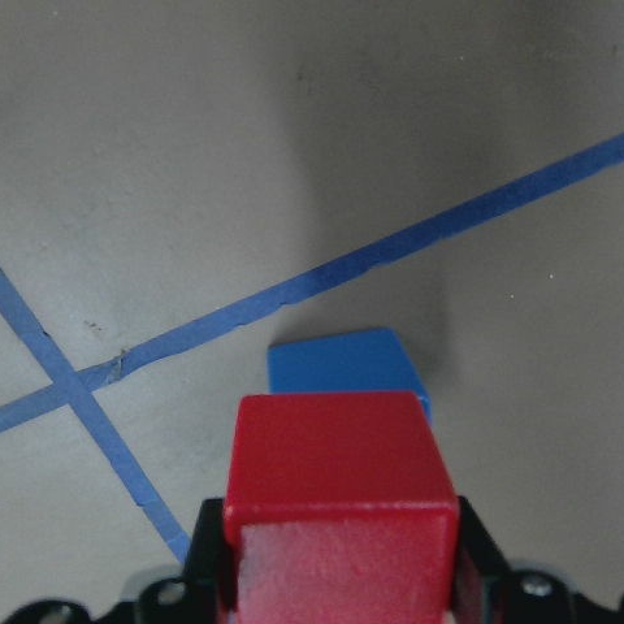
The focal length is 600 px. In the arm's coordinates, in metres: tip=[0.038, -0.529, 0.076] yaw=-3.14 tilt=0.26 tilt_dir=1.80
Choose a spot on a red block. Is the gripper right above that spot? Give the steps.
Red block: pixel (342, 512)
Going straight down, the gripper lands at: (333, 529)
Gap right in the picture ≈ 0.000 m
Gap up in the picture ≈ 0.022 m
Picture right, in the arm's axes = (cos(yaw), sin(yaw)) = (cos(-3.14), sin(-3.14)) = (-1.000, -0.002)
Picture up, in the arm's axes = (-sin(yaw), cos(yaw)) = (0.002, -1.000)
Move = gap right × picture right + gap up × picture up = 0.000 × (-1.000, -0.002) + 0.022 × (0.002, -1.000) = (0.000, -0.022) m
Target = tip + move = (0.038, -0.529) + (0.000, -0.022) = (0.038, -0.551) m
Distance to move = √(0.000² + (-0.022)²) = 0.022 m
Lined up (within 0.02 m)? 0.022 ≥ 0.02, so no
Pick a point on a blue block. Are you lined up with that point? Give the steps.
Blue block: pixel (359, 360)
Going straight down, the gripper lands at: (333, 529)
Gap right in the picture ≈ 0.017 m
Gap up in the picture ≈ 0.021 m
Picture right, in the arm's axes = (cos(yaw), sin(yaw)) = (cos(-3.14), sin(-3.14)) = (-1.000, -0.002)
Picture up, in the arm's axes = (-sin(yaw), cos(yaw)) = (0.002, -1.000)
Move = gap right × picture right + gap up × picture up = 0.017 × (-1.000, -0.002) + 0.021 × (0.002, -1.000) = (-0.017, -0.021) m
Target = tip + move = (0.038, -0.529) + (-0.017, -0.021) = (0.021, -0.550) m
Distance to move = √((-0.017)² + (-0.021)²) = 0.027 m
Lined up (within 0.02 m)? 0.027 ≥ 0.02, so no
